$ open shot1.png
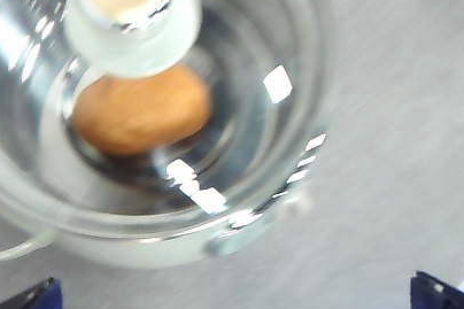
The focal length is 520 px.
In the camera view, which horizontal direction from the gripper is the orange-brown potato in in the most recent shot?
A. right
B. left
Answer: B.
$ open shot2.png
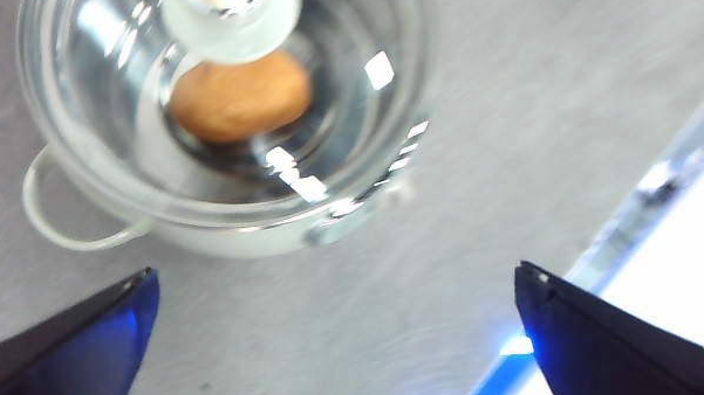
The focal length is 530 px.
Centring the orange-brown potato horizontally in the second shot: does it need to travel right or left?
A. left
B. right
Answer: B.
